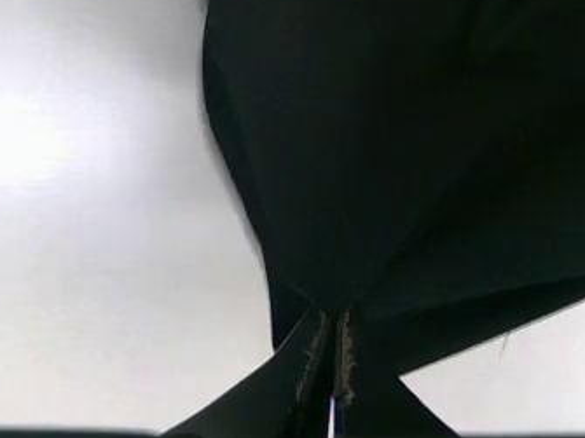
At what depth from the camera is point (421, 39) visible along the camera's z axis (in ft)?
0.760

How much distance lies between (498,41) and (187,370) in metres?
0.186

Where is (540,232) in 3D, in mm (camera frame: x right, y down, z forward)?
(94, 5, 252)

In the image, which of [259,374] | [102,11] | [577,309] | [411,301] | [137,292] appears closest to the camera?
[259,374]

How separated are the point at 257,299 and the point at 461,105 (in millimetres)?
115

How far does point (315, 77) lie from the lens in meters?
0.231

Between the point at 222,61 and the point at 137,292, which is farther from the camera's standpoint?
the point at 137,292

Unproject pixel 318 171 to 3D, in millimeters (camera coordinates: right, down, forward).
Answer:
(9, -16, 238)

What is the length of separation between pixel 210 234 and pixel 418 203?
0.080 meters

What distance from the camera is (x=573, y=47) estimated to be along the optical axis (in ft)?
0.801

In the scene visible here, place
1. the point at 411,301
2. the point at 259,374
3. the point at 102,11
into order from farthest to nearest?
the point at 411,301
the point at 102,11
the point at 259,374

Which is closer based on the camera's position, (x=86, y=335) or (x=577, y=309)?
(x=86, y=335)

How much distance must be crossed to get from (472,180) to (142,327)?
14.4 centimetres

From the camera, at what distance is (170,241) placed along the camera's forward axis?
0.264 m

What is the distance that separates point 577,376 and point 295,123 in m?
0.235

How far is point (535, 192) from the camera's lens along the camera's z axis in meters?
0.249

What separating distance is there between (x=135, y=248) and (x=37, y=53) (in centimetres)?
7.9

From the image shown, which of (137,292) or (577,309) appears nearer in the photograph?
(137,292)

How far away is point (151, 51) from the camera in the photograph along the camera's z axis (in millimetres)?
224

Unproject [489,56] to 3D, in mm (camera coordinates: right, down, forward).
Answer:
(71, -58, 240)

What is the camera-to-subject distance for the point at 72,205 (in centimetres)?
24.8

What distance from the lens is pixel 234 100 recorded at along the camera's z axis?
0.233 meters

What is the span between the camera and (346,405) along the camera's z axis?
0.087m
